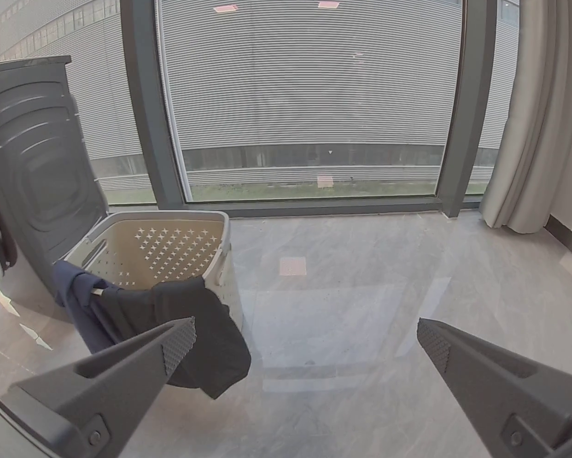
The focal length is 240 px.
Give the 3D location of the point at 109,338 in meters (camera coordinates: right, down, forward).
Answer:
(-0.397, 0.256, 0.453)

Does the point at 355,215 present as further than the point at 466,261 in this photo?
Yes

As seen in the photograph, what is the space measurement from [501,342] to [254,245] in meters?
0.981

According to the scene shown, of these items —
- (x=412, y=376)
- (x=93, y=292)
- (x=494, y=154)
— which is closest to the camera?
(x=93, y=292)

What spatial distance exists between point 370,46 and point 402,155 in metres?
0.555

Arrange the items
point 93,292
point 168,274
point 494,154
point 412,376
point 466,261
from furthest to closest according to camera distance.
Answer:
point 494,154 > point 466,261 > point 168,274 > point 412,376 > point 93,292

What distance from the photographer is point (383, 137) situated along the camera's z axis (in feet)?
3.487

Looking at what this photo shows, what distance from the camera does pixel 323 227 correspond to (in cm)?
113.2

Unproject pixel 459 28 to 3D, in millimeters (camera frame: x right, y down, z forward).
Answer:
(816, -924, 716)

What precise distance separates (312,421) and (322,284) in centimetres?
44.7

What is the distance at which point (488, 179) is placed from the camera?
1.091 metres

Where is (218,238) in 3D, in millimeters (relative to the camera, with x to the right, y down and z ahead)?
(-174, 26, 619)

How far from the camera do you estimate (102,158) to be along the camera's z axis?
3.664 feet

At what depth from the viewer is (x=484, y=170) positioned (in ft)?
3.482

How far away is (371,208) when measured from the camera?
1.192 metres

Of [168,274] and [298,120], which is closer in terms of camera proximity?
[168,274]

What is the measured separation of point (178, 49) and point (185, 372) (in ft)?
3.866

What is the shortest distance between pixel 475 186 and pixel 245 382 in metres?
1.451

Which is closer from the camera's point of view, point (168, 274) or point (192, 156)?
point (168, 274)

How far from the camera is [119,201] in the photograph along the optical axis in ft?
4.183

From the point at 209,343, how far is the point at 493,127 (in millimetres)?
1505

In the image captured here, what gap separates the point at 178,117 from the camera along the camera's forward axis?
1.015 meters

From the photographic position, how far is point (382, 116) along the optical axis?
1000mm
